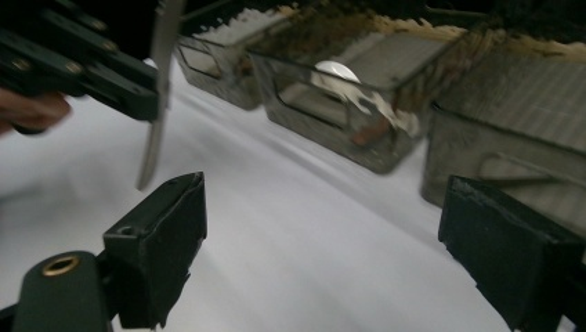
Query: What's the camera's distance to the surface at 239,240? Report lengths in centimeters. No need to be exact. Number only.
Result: 22
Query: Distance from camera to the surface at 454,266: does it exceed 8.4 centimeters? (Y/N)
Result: Y
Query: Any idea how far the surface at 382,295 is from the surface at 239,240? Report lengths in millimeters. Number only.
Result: 102
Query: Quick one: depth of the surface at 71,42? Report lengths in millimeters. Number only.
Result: 190
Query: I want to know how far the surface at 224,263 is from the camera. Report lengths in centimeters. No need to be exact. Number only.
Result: 21
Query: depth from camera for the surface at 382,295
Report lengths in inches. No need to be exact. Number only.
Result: 7
